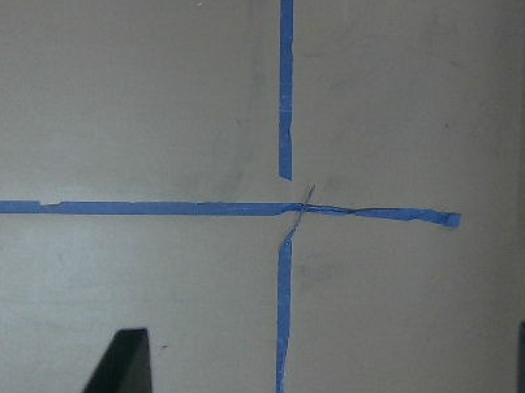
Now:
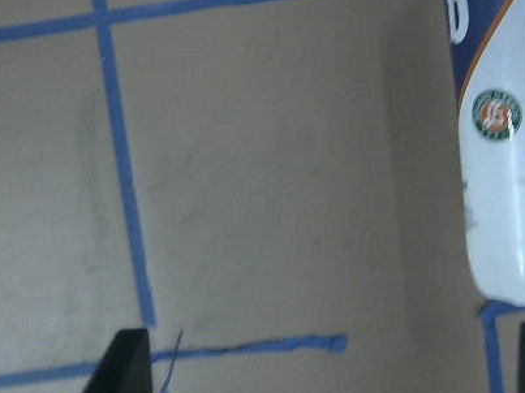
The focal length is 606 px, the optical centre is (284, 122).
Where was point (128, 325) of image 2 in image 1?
[265, 175]
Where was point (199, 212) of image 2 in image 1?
[347, 83]
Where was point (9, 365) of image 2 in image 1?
[152, 195]
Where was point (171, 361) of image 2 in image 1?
[299, 213]
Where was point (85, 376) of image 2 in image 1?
[219, 214]
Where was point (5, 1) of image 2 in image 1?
out of view
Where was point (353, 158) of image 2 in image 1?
[491, 55]
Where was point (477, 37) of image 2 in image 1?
out of view
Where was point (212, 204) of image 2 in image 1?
[360, 78]
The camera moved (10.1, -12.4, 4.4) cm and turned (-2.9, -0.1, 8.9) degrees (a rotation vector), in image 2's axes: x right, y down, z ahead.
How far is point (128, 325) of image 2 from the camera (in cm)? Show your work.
Match in image 1: (265, 175)
Lens distortion: small
With the camera's turn undone = (265, 175) rotated by (2.9, 0.1, -8.9) degrees = (272, 147)
Shift in y = 147 − 325 = -178 px
Pixels from centre = 147 − 122 = 25 px
Depth = (focal length × move down − pixels from centre × move ahead) ÷ shift = (606 × (-12.4) − 25 × 4.4) ÷ (-178) = (-7514.4 − 110) ÷ (-178) = -7624.4 ÷ (-178) = 42.8 cm
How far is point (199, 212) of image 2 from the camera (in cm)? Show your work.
Match in image 1: (347, 83)
Lens distortion: small
With the camera's turn undone = (347, 83) rotated by (2.9, 0.1, -8.9) degrees = (339, 43)
Shift in y = 43 − 212 = -169 px
Pixels from centre = 43 − 122 = -79 px
Depth = (focal length × move down − pixels from centre × move ahead) ÷ shift = (606 × (-12.4) − (-79) × 4.4) ÷ (-169) = (-7514.4 − (-347.6)) ÷ (-169) = -7166.8 ÷ (-169) = 42.4 cm
